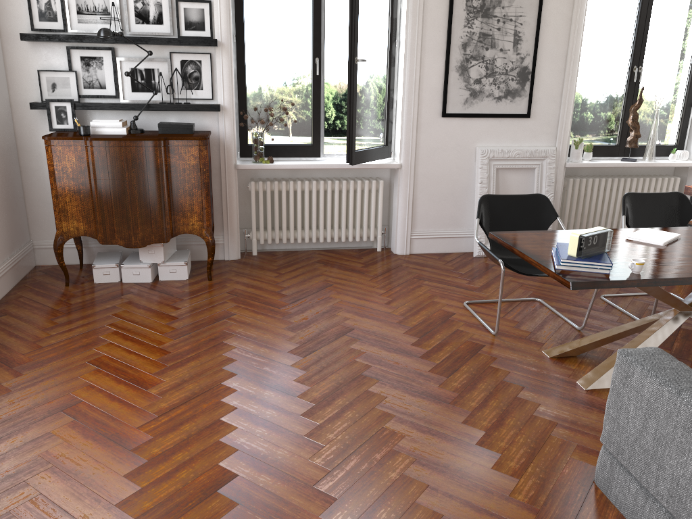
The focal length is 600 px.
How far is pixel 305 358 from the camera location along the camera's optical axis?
3.75 metres

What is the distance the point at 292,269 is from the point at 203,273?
793mm

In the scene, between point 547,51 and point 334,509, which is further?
point 547,51

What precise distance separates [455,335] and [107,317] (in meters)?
2.48

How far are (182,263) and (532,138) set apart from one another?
139 inches

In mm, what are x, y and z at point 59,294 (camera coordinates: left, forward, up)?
(2262, 4735, -172)

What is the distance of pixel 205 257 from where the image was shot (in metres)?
5.66

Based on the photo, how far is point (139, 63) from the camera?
486 centimetres

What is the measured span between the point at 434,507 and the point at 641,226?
3.20 metres

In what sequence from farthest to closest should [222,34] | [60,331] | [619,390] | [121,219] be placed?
[222,34], [121,219], [60,331], [619,390]

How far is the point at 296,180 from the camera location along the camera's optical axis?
5.83 meters

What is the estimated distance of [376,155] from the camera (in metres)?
5.67

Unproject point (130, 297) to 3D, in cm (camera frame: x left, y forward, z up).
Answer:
(169, 471, -19)

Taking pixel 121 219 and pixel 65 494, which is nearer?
pixel 65 494

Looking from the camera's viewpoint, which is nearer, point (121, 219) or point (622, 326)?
point (622, 326)

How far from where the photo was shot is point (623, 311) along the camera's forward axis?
4.60m

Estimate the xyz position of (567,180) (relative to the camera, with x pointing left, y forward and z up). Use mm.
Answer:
(-2316, 6250, 958)

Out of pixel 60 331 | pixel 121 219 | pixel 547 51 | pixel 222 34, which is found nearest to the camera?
pixel 60 331

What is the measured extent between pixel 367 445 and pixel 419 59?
12.4 ft

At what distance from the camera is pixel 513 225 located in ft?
14.7

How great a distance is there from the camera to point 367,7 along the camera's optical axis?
16.8ft

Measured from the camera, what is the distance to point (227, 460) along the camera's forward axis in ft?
8.99

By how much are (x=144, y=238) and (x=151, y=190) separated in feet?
1.31
